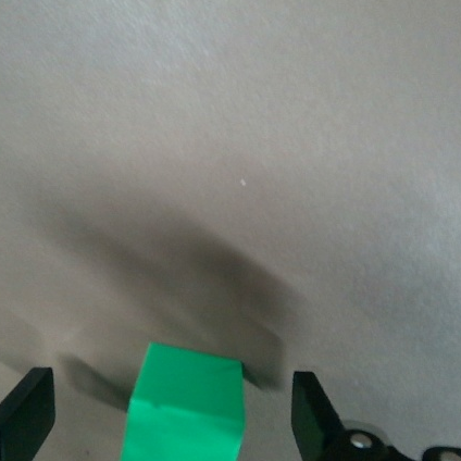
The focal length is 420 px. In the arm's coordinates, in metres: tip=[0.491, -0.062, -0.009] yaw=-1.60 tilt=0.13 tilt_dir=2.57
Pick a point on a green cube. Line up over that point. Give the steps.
Green cube: pixel (186, 422)
Where the gripper would land: (173, 398)
Offset right in the picture ≈ 0.009 m
Offset up in the picture ≈ 0.022 m, ignoring height (the point only appears below the landing spot because of the viewpoint)
Picture right, in the arm's axes = (cos(yaw), sin(yaw)) = (cos(-1.60), sin(-1.60)) = (-0.029, -1.000)
Picture up, in the arm's axes = (-sin(yaw), cos(yaw)) = (1.000, -0.029)
Move = offset right * picture right + offset up * picture up = 0.009 * (-0.029, -1.000) + 0.022 * (1.000, -0.029) = (0.022, -0.010) m
Target = tip + move = (0.491, -0.062) + (0.022, -0.010) = (0.513, -0.072) m
Distance to move = sqrt(0.022^2 + (-0.010)^2) = 0.024 m
Lined up already (within 0.02 m)? 0.024 >= 0.02, so no
